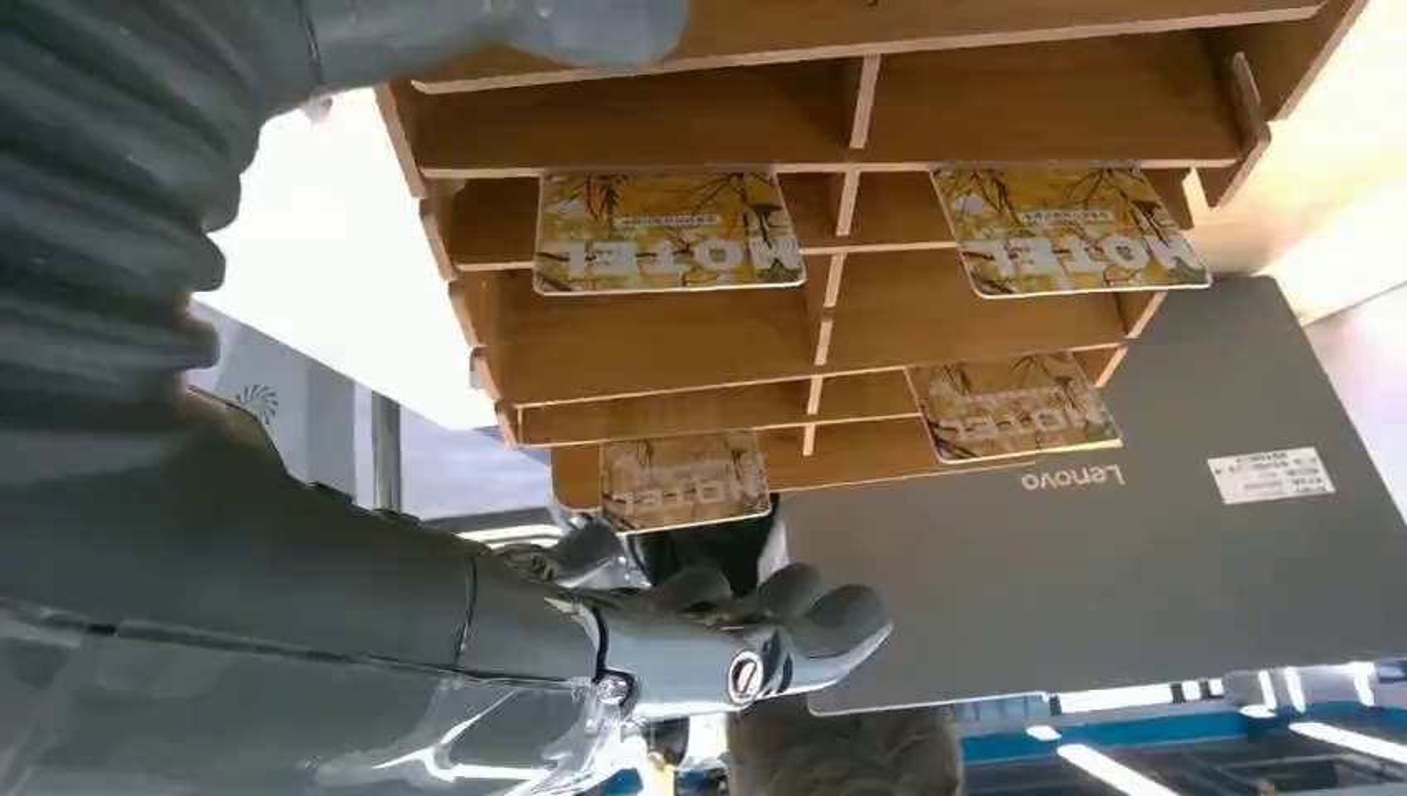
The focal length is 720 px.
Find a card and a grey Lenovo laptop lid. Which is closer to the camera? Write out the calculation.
Card: at (1062, 231), depth ≈ 15.9 cm
Grey Lenovo laptop lid: at (1077, 572), depth ≈ 41.1 cm
Comparison: 15.9 < 41.1
Closer to the camera: card
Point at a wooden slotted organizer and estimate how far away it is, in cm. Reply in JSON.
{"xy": [866, 92], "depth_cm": 15.1}
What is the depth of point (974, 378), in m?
0.225
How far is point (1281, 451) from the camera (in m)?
0.431
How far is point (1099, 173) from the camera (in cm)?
17.1
